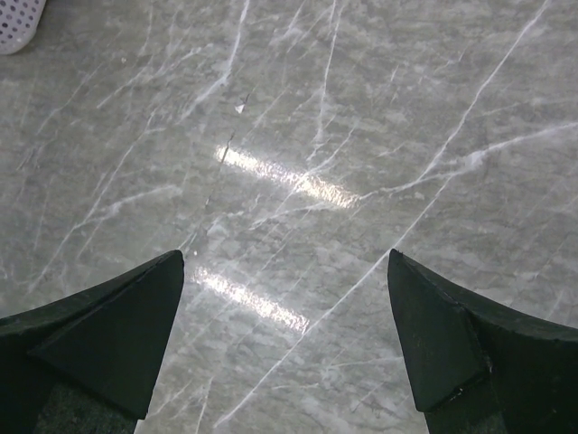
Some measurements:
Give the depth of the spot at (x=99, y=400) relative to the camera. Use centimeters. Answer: About 8.8cm
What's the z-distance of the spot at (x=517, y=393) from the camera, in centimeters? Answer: About 6.1cm
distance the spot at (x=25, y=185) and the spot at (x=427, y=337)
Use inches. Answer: About 21.1in
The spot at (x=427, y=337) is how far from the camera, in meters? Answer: About 0.103m
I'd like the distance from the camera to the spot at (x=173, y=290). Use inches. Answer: About 5.4in
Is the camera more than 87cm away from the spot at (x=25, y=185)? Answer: No
